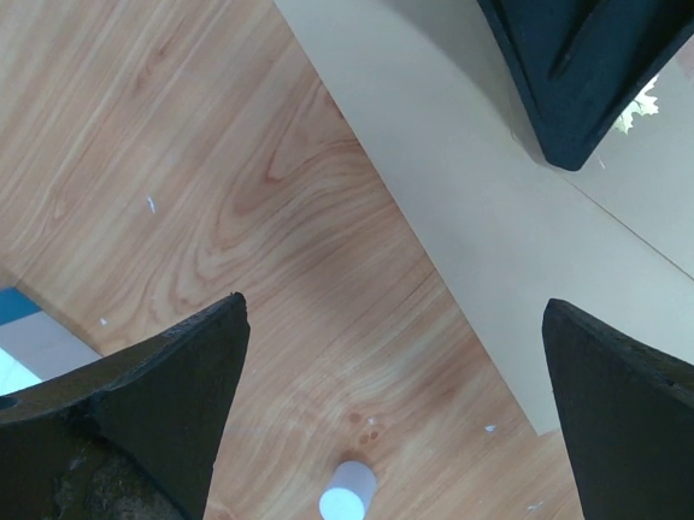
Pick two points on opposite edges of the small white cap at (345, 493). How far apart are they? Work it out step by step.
Physical size ≈ 1.8 cm
Opposite edges: (328, 485), (368, 505)
Apparent size = √((368 - 328)² + (505 - 485)²) = 45 px
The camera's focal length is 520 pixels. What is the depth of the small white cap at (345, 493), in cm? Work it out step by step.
Depth = focal length · physical size / apparent size = 520 · 1.8 / 45 = 20.8 cm
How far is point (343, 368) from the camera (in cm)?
22.5
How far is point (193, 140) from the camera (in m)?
0.218
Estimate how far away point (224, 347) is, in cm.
12.9
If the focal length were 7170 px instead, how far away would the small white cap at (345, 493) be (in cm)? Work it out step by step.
Depth = focal length · physical size / apparent size = 7170 · 1.8 / 45 = 286.8 cm
